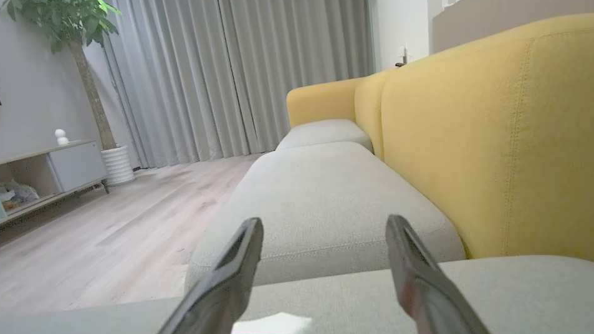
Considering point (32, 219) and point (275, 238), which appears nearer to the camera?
point (275, 238)

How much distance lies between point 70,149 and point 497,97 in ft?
9.501

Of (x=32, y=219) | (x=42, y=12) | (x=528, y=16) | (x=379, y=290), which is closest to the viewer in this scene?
(x=379, y=290)

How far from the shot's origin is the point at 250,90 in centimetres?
360.3

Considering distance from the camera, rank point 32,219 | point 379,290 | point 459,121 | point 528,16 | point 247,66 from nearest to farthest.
point 379,290 < point 459,121 < point 528,16 < point 32,219 < point 247,66

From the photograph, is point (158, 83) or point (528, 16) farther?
point (158, 83)

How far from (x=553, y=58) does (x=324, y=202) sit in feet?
1.557

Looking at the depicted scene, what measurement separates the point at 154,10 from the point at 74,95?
120.8 cm

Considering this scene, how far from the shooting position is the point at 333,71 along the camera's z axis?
347.9cm

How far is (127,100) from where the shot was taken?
374.9 cm

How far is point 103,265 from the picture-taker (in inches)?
56.13

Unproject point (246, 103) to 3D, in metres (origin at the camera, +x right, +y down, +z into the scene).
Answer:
(-0.564, -0.714, 3.643)

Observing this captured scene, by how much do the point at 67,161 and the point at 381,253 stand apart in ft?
8.887

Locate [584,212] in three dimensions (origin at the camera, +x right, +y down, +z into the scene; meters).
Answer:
(0.459, 0.070, 0.442)

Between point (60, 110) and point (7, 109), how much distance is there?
0.499 metres

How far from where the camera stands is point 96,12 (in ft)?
9.582

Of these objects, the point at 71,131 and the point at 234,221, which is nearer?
the point at 234,221

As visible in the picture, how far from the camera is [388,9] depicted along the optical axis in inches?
96.80

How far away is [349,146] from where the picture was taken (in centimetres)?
140.1

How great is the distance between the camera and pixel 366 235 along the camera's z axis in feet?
1.858

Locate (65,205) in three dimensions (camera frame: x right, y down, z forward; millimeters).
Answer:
(-1968, 330, 2701)

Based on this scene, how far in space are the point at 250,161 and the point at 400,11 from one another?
195.3cm

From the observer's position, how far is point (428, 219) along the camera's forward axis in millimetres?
599
